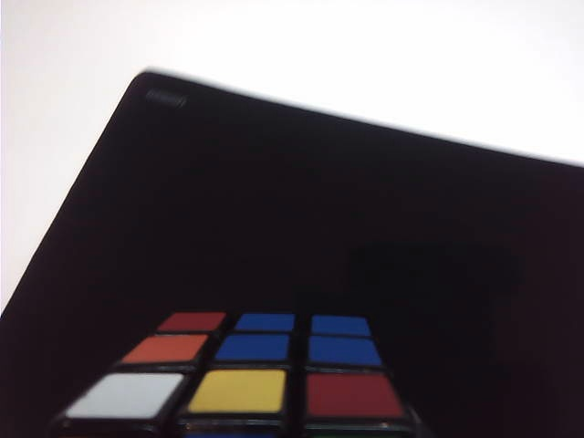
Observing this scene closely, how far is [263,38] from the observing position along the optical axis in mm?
322

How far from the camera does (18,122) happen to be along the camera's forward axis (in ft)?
1.196

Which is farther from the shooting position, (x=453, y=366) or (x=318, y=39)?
(x=318, y=39)

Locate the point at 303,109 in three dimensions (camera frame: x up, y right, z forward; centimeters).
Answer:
(7.5, 0.4, 28.9)

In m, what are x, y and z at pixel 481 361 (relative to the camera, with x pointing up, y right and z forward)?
(-0.072, 0.092, 0.209)

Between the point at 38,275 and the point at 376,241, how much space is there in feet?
0.795

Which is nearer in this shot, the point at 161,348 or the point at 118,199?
the point at 161,348

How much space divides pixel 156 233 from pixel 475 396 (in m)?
0.216

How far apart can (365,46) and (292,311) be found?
0.623 ft

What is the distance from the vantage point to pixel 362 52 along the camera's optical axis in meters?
0.294

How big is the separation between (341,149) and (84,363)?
216 millimetres

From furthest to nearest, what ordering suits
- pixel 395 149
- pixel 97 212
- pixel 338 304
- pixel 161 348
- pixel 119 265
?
pixel 97 212, pixel 119 265, pixel 395 149, pixel 338 304, pixel 161 348

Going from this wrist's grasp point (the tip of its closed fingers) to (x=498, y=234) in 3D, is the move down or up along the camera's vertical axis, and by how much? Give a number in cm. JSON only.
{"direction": "up", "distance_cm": 2.8}

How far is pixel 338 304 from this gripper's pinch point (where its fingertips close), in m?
0.146

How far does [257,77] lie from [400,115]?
0.112m

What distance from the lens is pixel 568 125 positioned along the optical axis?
0.786ft

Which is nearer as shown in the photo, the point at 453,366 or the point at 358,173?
the point at 453,366

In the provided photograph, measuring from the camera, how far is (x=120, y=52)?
35.9cm

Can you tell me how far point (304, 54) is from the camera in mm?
307

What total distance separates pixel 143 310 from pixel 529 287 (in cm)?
22.7

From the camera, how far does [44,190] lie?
0.331m

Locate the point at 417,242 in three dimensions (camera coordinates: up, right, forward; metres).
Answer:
(-0.014, 0.069, 0.238)

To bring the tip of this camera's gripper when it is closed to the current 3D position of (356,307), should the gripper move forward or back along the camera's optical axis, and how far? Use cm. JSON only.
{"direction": "forward", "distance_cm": 13.9}

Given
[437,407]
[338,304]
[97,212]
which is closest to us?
[437,407]

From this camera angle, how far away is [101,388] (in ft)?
0.280

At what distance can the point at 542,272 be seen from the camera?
0.216 meters

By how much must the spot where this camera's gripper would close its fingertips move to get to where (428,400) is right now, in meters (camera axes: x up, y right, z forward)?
(-0.054, 0.075, 0.114)
